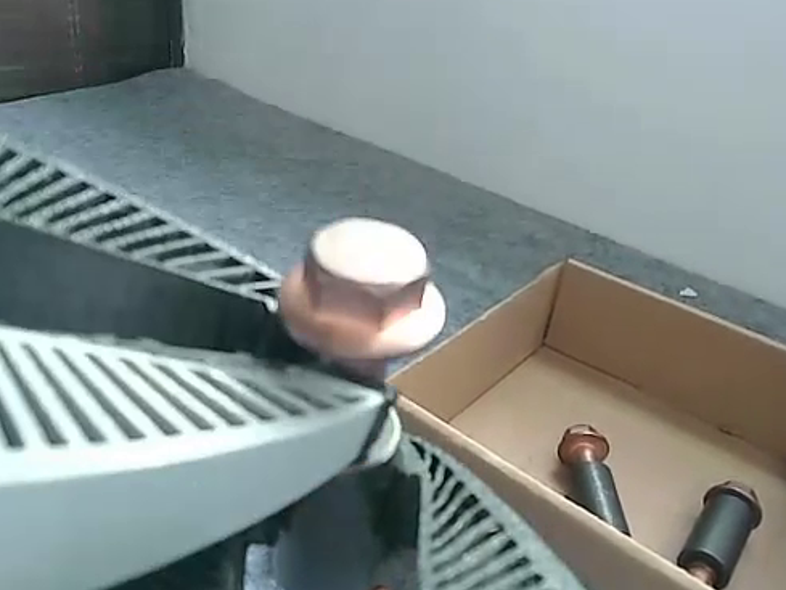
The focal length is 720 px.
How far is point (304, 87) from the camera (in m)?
0.658
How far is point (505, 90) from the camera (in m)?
0.519
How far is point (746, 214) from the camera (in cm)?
43.8
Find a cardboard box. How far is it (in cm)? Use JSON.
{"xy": [700, 402], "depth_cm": 33.8}
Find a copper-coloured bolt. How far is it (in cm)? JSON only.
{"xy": [585, 446], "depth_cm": 29.4}
